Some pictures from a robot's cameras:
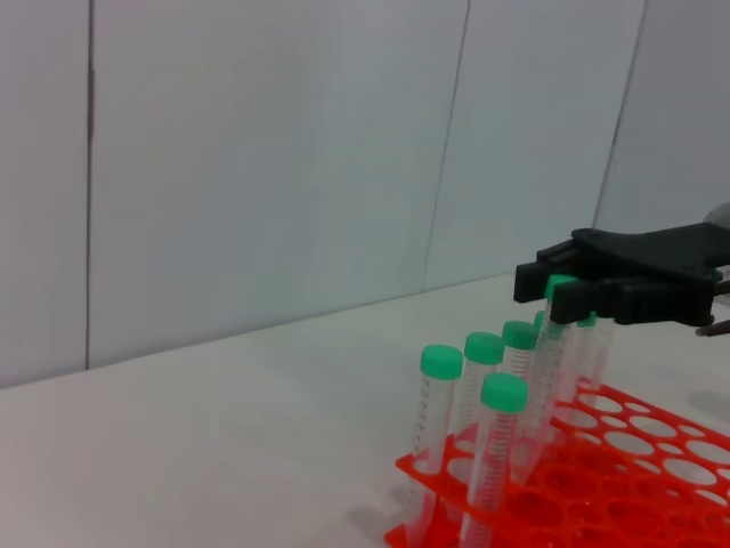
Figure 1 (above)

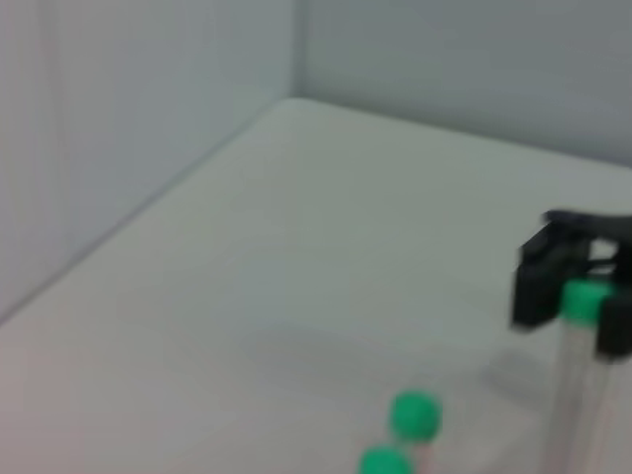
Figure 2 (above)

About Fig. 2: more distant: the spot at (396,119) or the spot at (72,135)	the spot at (396,119)
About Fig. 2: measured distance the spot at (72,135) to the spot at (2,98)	7.6 cm
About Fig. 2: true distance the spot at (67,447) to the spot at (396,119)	50.6 cm
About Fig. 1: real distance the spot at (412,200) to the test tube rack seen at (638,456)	38.8 cm
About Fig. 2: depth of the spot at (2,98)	50.8 cm
